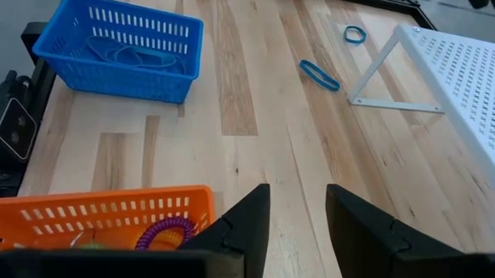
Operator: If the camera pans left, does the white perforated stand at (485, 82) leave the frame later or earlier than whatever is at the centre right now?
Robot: Earlier.
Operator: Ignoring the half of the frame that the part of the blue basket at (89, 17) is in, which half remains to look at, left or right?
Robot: Right.
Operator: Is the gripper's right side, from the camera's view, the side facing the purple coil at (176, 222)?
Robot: No.
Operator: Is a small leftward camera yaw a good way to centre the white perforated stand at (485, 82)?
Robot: No.
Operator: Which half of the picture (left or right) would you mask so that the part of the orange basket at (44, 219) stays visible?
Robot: Right.
